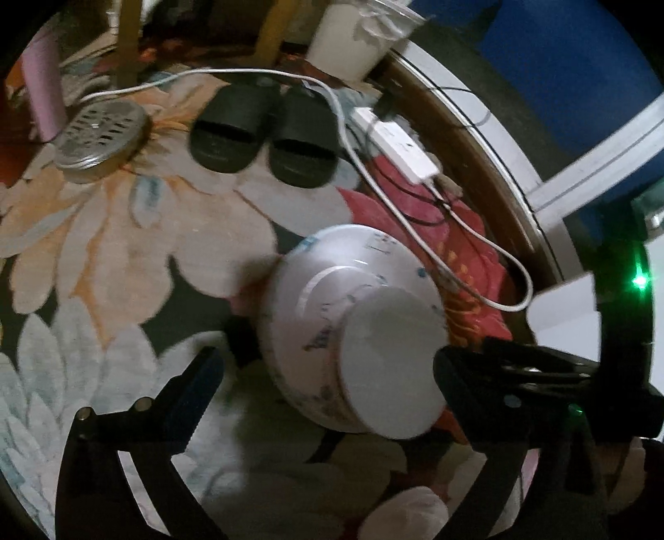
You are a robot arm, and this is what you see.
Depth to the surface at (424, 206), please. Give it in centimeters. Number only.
40.1

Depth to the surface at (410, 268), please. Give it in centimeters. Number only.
26.6

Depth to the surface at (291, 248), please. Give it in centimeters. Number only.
27.0

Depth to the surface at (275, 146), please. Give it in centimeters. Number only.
27.9

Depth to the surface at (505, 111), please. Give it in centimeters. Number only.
37.0

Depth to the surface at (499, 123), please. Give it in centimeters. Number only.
39.5

